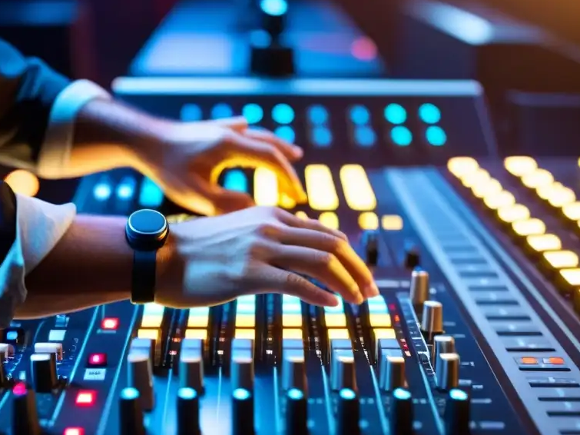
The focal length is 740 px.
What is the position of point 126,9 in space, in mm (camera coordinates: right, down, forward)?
(-514, -652, 2349)

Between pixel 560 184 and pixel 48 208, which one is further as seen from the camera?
pixel 560 184

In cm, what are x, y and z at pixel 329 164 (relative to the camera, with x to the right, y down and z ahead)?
(7, -9, 125)

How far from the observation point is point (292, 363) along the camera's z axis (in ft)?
2.03

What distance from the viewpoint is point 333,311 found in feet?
2.50

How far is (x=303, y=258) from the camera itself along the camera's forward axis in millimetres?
726

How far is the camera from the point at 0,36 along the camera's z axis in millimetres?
1515

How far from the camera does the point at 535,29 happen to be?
173 cm

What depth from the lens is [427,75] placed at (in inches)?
71.6

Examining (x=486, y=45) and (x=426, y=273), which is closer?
(x=426, y=273)

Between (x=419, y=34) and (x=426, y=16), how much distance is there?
7 cm

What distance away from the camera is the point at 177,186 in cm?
105

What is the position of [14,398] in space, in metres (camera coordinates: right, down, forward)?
(-0.21, 0.14, 0.55)

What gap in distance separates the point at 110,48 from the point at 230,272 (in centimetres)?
175

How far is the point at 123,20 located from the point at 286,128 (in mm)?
1248

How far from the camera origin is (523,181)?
112cm

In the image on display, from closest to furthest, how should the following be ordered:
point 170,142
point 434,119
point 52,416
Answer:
point 52,416 < point 170,142 < point 434,119

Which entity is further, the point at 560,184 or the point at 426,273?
the point at 560,184

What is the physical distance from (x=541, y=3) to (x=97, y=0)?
127cm

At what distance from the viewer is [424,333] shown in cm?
73

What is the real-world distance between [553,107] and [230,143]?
24.8 inches

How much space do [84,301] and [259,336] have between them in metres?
0.18

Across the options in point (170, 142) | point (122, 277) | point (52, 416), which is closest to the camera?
point (52, 416)
